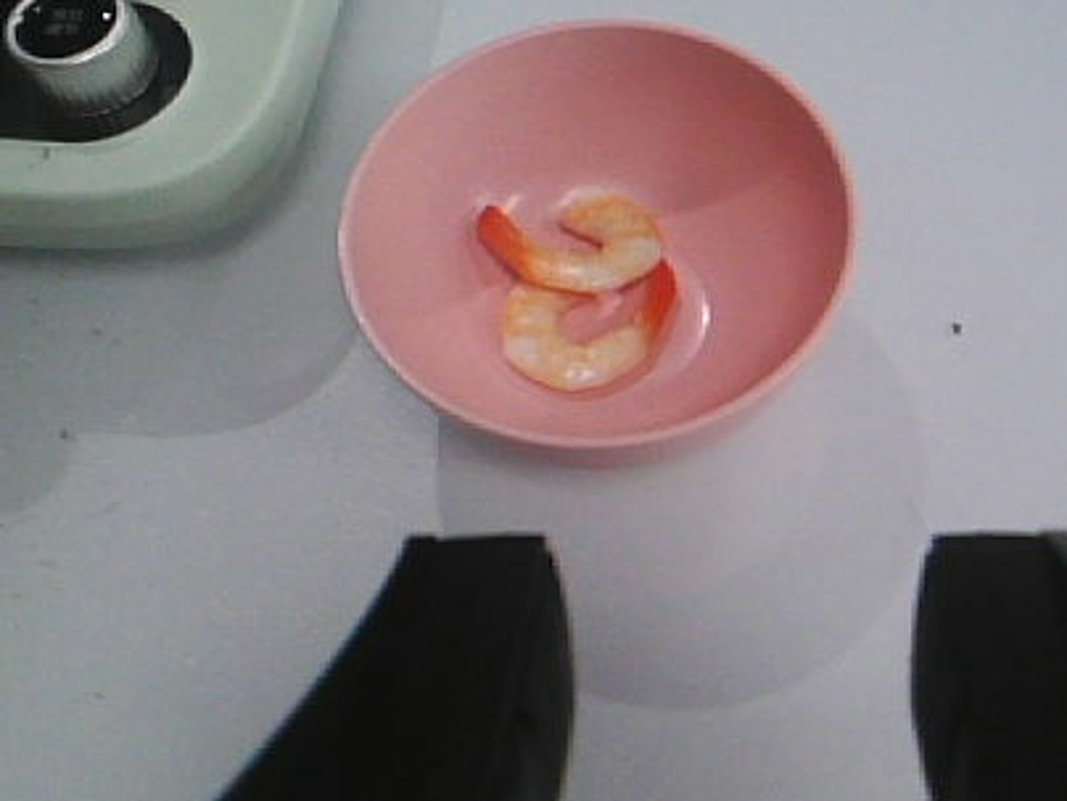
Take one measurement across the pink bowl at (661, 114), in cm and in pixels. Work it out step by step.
True size ≈ 13.2 cm
Edges: (342, 235), (851, 235)
Apparent size = 851 - 342 = 509 px
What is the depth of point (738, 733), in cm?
32.6
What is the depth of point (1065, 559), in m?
0.105
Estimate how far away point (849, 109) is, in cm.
43.4
